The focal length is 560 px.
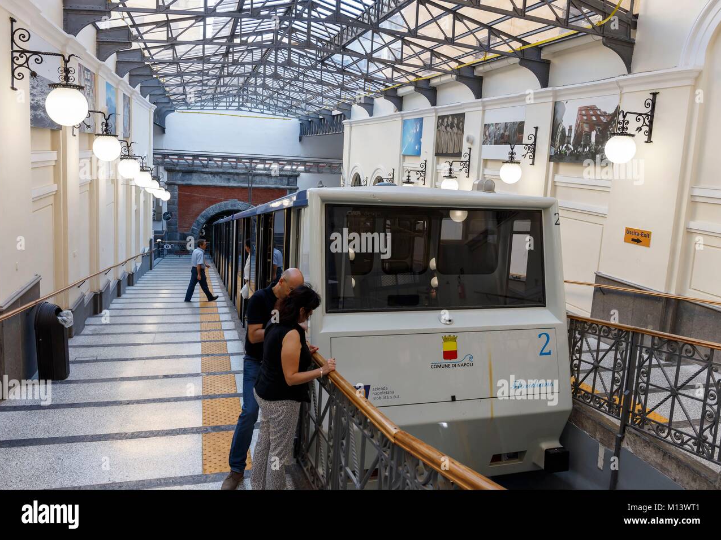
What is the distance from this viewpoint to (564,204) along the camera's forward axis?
11.0 m

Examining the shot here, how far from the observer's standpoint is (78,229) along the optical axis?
9604 mm

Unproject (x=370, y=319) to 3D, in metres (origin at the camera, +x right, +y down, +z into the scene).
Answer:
(0.08, 0.39, 4.39)

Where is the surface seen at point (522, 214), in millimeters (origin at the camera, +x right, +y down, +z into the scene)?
(1415, -486, 4925)

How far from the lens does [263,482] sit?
12.6 feet

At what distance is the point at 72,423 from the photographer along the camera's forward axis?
524cm

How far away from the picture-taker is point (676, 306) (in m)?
8.29

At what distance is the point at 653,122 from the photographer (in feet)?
28.4

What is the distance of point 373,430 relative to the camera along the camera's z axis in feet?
10.1

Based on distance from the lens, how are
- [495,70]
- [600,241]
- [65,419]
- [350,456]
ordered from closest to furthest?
[350,456]
[65,419]
[600,241]
[495,70]

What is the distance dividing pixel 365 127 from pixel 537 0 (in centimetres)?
1245

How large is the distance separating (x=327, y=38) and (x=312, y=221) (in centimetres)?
1593

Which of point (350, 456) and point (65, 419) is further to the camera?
point (65, 419)

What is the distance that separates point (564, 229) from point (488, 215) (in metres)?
6.87

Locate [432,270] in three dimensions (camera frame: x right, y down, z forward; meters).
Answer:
(0.60, 0.00, 4.67)

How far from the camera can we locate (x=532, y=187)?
11.9 meters

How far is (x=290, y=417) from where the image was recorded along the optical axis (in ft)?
12.1

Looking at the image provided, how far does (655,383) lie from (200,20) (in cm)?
1478

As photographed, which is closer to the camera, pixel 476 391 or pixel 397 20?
pixel 476 391

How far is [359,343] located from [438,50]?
13.3 m

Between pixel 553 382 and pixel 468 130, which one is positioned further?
pixel 468 130

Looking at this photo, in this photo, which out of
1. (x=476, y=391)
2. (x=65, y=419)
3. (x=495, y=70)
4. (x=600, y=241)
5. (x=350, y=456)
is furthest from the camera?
(x=495, y=70)

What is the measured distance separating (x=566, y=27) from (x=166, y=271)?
17813 millimetres
